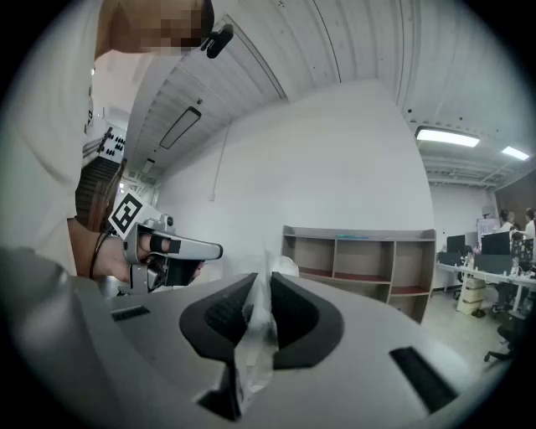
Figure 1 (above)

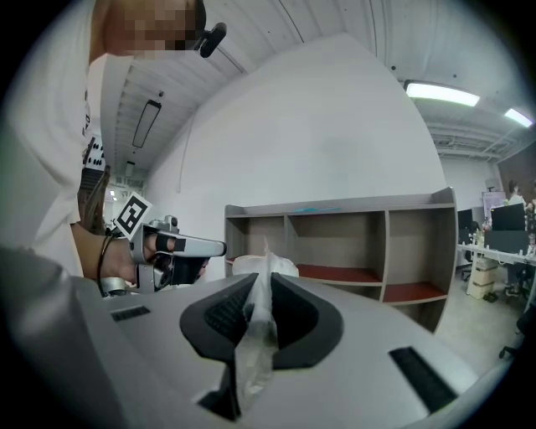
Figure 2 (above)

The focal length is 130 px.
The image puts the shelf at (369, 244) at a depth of 0.4 m.
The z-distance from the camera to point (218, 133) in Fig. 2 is 0.9 m.
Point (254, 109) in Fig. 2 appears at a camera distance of 0.8 m.
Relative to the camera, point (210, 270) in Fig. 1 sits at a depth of 1.2 m.
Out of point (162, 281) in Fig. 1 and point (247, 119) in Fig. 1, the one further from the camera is point (247, 119) in Fig. 1.
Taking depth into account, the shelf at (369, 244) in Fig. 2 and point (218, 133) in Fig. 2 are 1.3 m apart.
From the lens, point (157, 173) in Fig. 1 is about 3.2 m away.
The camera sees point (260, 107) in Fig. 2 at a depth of 0.7 m.
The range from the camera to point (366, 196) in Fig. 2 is 0.4 m.
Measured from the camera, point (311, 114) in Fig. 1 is 1.0 m away.
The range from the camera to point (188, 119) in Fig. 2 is 1.5 m.
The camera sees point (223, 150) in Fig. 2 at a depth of 0.9 m.
